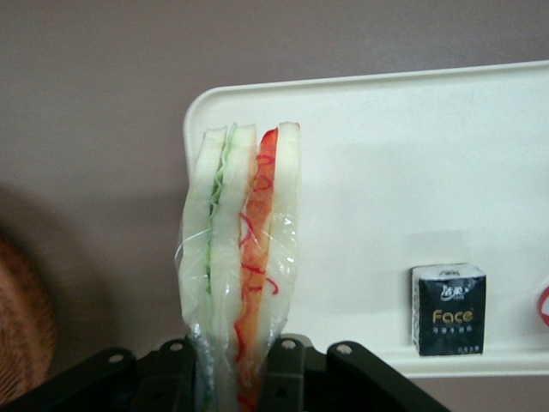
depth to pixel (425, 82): 0.269 m
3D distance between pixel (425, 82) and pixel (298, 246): 0.173 m
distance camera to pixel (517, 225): 0.286 m
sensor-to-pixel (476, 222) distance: 0.288 m
